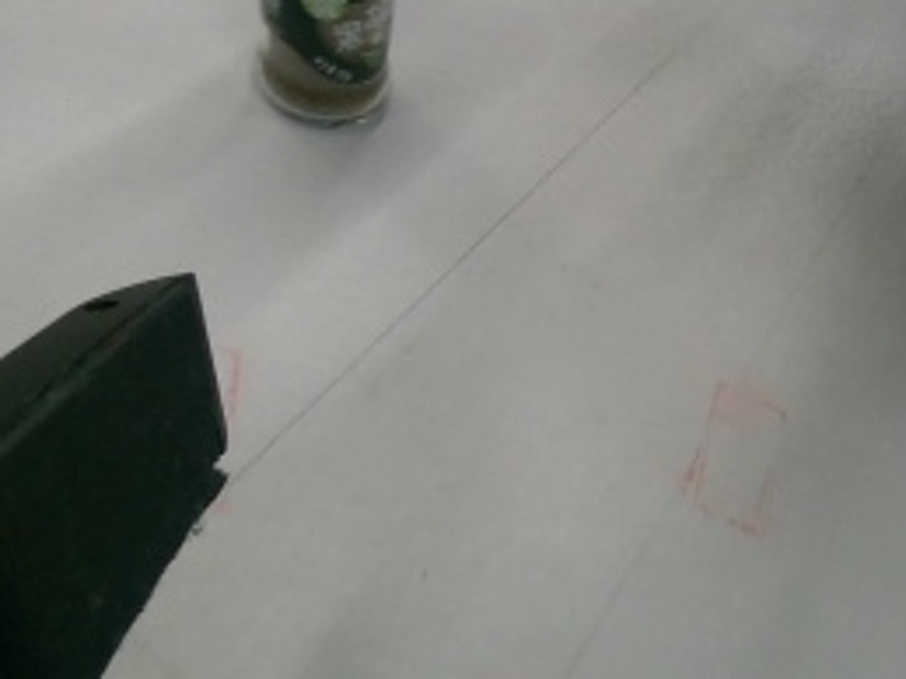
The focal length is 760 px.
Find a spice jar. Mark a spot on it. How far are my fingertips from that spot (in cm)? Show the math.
Where the fingertips would meet: at (586, 342), depth ≈ 10.8 cm
Spice jar: at (334, 33), depth ≈ 20.7 cm
Forward = object depth − fingertip depth = 20.7 − 10.8 = 9.9 cm
Right of the fingertips ≈ -6.5 cm
Down from the fingertips ≈ -8.9 cm
Straight-line distance = √(forward² + right² + down²) = √(9.9² + (-6.5)² + (-8.9)²) = 14.8 cm
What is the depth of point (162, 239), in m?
0.206
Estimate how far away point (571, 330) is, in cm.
23.0
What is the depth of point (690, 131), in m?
0.289
